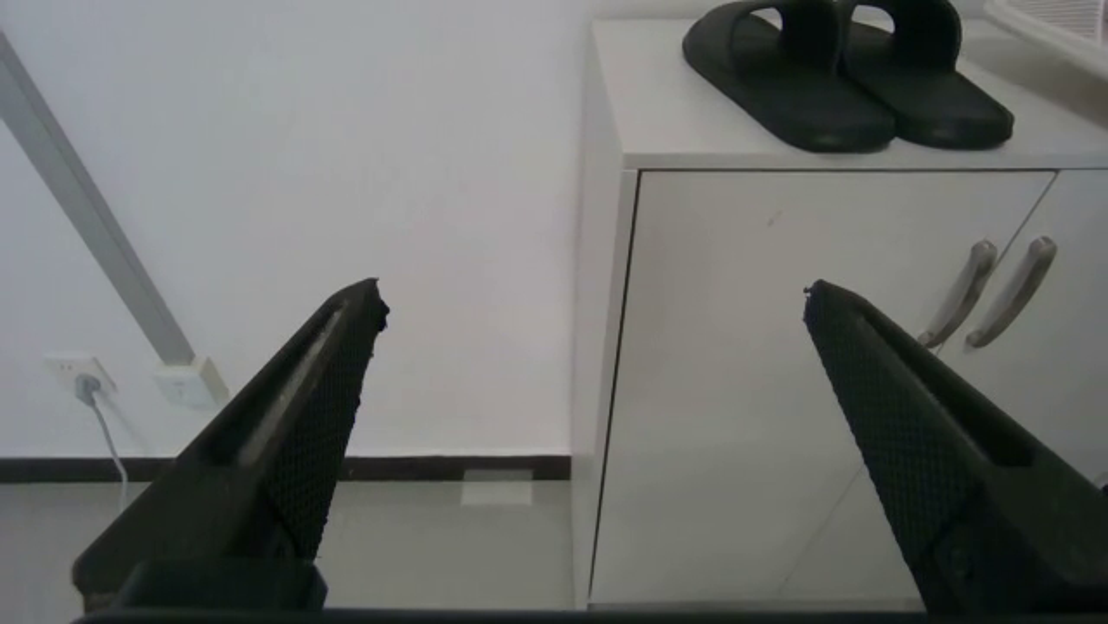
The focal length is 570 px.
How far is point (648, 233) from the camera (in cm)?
31.8
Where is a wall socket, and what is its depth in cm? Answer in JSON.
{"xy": [71, 364], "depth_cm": 74.8}
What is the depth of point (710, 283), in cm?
34.6
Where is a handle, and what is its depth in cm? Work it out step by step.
Position in the image: (1025, 285)
Endpoints: (978, 347), (1052, 240)
Size in the image = sqrt((1052 - 978)^2 + (347 - 240)^2) = 130 px
True size ≈ 8.4 cm
Depth = focal length * true size / size in the image = 570 * 8.4 / 130 = 36.8 cm
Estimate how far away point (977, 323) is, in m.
0.380
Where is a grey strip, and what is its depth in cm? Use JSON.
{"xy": [160, 326], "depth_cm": 69.2}
